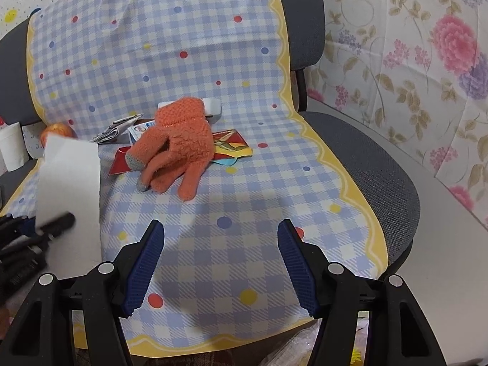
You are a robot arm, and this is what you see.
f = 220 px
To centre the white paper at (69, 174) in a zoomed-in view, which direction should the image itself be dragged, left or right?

Right

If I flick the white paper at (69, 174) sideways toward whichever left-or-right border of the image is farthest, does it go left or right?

Right

